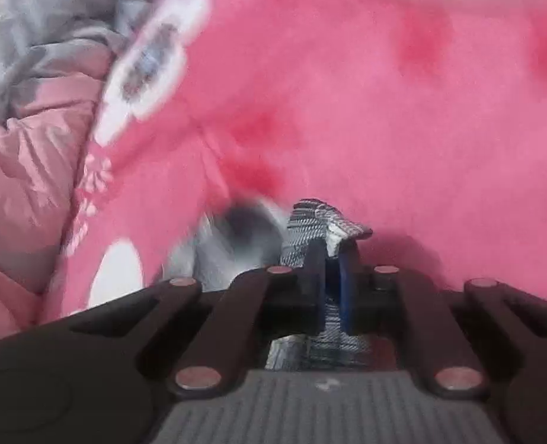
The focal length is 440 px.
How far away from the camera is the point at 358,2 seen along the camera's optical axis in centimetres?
26.4

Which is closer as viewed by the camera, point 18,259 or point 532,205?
point 532,205

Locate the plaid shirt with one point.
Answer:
[323, 222]

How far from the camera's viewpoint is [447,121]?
0.597ft

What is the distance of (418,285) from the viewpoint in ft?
0.299

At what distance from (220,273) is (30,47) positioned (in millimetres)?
522

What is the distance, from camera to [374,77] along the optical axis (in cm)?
22.6

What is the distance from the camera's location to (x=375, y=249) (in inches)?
7.30

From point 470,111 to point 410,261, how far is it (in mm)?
71

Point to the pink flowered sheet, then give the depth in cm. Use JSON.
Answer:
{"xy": [498, 135], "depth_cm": 16.0}

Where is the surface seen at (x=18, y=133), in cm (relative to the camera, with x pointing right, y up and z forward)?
(-31.7, 9.6, 47.6)

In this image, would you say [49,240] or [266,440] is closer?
[266,440]

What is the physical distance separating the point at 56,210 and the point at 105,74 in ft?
0.848

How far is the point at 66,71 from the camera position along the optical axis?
1.885 feet

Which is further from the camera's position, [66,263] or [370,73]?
[66,263]

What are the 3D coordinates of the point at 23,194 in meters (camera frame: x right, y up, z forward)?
(-0.278, 0.021, 0.437)

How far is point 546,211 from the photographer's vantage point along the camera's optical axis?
0.442ft

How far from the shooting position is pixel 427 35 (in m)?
0.208

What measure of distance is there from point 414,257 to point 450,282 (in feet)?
0.066
